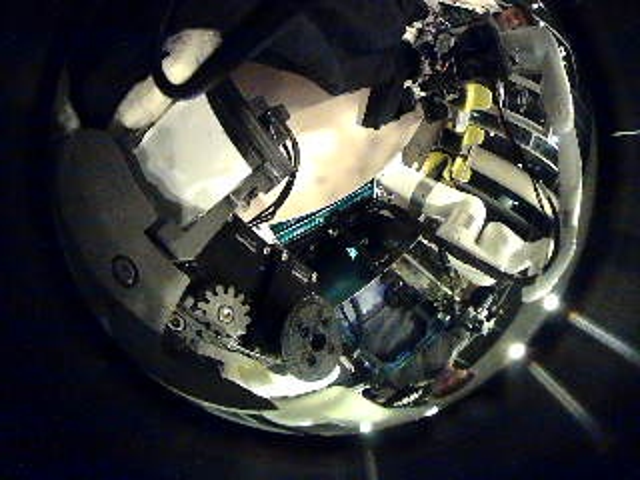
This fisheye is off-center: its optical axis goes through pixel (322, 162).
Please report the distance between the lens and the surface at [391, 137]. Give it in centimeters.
~31.8 centimeters
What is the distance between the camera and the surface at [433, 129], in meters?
~2.063 meters
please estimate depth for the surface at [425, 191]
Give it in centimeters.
~34.3 centimeters
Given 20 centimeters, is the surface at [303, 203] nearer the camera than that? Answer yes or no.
No
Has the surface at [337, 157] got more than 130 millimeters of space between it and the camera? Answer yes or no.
Yes
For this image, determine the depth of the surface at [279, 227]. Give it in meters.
~0.335 meters
